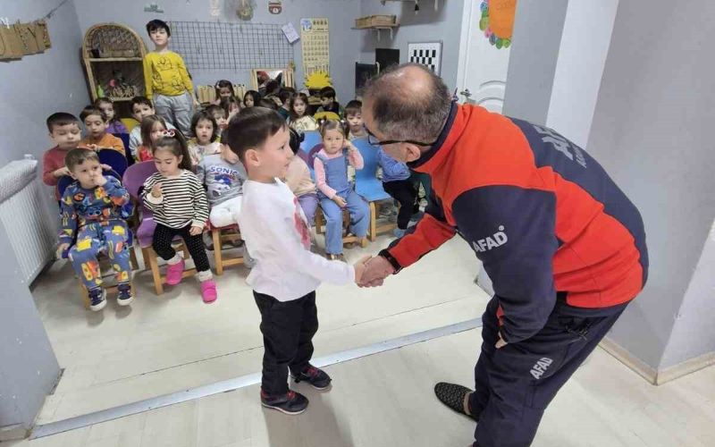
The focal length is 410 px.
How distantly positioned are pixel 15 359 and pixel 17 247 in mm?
1115

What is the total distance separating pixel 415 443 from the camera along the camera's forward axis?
1.59 meters

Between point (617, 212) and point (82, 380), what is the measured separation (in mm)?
2245

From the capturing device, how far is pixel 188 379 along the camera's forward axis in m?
1.91

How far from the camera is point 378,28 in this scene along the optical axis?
5211 mm

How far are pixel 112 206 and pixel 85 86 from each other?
3.02 meters

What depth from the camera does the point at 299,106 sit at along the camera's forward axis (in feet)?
13.6

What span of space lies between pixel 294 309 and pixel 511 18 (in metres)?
2.93

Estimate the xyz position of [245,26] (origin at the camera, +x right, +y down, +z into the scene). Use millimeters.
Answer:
(-1473, -2588, 5426)

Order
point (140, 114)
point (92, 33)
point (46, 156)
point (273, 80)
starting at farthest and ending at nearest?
1. point (273, 80)
2. point (92, 33)
3. point (140, 114)
4. point (46, 156)

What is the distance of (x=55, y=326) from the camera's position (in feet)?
7.54

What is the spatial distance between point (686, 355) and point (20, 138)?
4128mm

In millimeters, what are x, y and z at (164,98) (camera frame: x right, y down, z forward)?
(-2074, -1337, 4430)

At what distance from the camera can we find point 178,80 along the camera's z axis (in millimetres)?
4434

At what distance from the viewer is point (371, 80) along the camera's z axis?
988 millimetres

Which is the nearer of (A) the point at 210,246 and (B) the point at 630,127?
(B) the point at 630,127

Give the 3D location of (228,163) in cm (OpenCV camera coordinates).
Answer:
(-89, -42, 286)

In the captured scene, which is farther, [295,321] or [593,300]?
[295,321]

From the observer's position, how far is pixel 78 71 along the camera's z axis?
4.45 m

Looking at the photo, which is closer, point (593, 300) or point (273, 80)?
point (593, 300)

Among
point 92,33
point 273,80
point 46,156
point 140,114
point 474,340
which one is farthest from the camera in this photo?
point 273,80

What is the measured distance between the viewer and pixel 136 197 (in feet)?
8.84

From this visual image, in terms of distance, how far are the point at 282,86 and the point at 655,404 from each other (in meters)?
5.25
